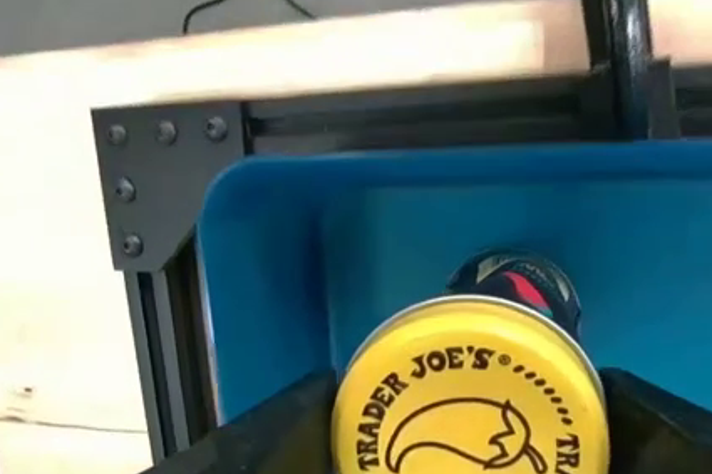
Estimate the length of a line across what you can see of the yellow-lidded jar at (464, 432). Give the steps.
Real size ≈ 4.5 cm
Opposite edges: (332, 432), (607, 432)
Apparent size = 607 − 332 = 275 px
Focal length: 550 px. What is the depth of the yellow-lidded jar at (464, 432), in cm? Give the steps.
Distance from the camera = focal length × real size ÷ apparent size = 550 × 4.5 ÷ 275 = 9.0 cm
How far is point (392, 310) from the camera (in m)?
0.217
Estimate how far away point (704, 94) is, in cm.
15.9
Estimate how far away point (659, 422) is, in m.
0.081
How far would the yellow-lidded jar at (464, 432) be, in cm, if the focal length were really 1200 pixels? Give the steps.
Distance from the camera = focal length × real size ÷ apparent size = 1200 × 4.5 ÷ 275 = 19.6 cm
